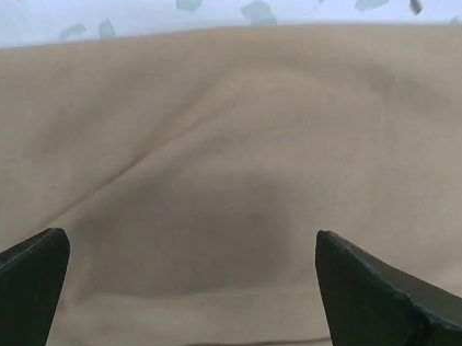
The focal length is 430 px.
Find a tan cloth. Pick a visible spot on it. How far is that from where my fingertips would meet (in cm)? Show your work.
Where the fingertips would meet: pixel (190, 240), depth ≈ 14.8 cm
Tan cloth: pixel (191, 158), depth ≈ 17.6 cm
Forward = object depth - fingertip depth = 17.6 - 14.8 = 2.8 cm
Right of the fingertips ≈ -0.1 cm
Down from the fingertips ≈ -2.9 cm
Total distance = √(forward² + right² + down²) = √(2.8² + (-0.1)² + (-2.9)²) = 4.0 cm
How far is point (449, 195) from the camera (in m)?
0.185
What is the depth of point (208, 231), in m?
0.181
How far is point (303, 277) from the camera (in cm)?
18.6
